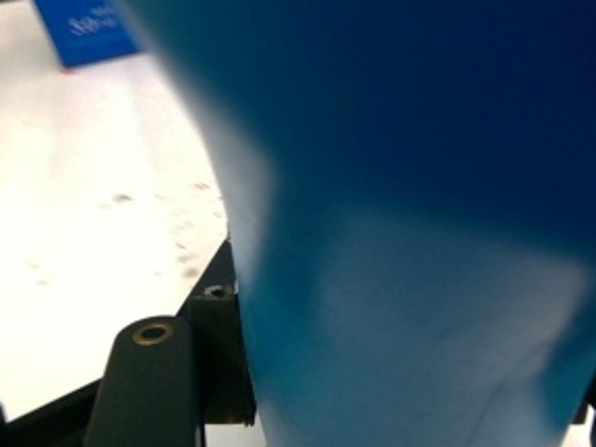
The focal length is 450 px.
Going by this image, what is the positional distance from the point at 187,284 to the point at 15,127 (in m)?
0.206

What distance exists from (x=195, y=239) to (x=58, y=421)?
16.2cm

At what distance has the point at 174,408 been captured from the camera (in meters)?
0.059

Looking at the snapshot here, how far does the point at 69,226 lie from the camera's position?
0.799ft

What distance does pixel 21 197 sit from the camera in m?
0.266

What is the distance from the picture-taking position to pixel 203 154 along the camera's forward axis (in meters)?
0.280

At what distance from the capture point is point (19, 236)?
0.241 m

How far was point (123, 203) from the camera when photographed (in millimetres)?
253

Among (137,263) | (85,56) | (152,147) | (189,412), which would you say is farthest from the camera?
(85,56)

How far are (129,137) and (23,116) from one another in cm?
9.1

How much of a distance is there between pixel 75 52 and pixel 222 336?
1.227 ft

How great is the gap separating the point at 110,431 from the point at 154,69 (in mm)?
360

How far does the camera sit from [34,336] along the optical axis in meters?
0.196

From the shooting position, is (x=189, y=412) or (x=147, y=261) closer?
(x=189, y=412)

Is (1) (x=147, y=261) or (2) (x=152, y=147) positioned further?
(2) (x=152, y=147)

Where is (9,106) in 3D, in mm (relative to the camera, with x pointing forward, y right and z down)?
(345, -209, -85)

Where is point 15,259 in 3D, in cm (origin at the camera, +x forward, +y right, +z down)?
(23.0, -13.7, 1.8)

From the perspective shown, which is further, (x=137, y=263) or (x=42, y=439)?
(x=137, y=263)

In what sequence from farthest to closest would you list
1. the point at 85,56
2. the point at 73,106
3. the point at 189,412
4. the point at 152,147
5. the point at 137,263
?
the point at 85,56 → the point at 73,106 → the point at 152,147 → the point at 137,263 → the point at 189,412

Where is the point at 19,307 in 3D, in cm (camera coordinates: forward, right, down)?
(20.8, -12.2, 3.7)

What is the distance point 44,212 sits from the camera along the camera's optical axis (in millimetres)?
254

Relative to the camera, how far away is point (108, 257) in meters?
0.224
